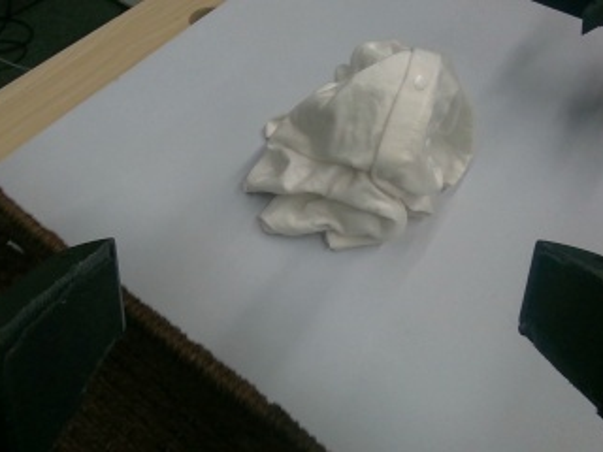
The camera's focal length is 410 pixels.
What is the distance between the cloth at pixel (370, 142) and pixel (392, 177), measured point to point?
around 2.7 cm
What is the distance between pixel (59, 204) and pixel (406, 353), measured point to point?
around 28.6 cm
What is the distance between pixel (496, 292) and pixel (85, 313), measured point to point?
around 30.2 cm
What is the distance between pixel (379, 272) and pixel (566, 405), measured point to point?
around 14.5 cm
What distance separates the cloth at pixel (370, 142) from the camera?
around 25.0 cm
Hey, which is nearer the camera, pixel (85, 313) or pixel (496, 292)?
pixel (85, 313)
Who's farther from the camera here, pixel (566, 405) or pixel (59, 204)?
pixel (59, 204)
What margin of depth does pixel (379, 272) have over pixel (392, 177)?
around 5.3 cm
